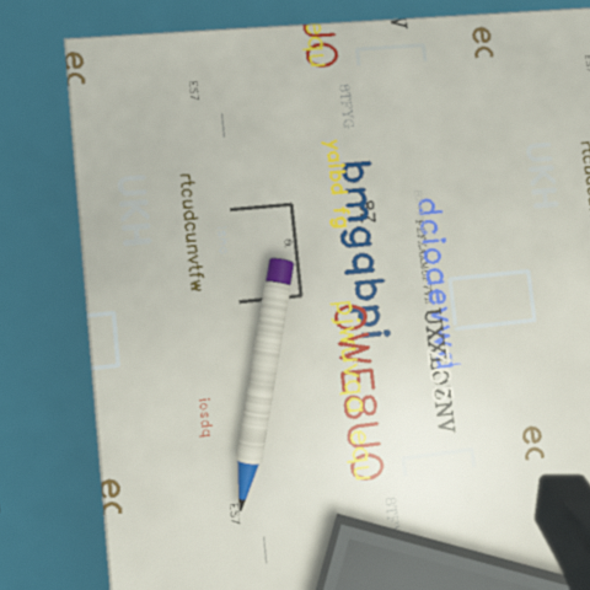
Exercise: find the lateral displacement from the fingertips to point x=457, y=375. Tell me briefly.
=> Just about 92 millimeters right.
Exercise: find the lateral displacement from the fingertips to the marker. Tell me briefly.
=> Just about 23 millimeters left.
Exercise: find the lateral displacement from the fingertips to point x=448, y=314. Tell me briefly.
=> Just about 86 millimeters right.
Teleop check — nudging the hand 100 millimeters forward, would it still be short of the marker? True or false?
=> true
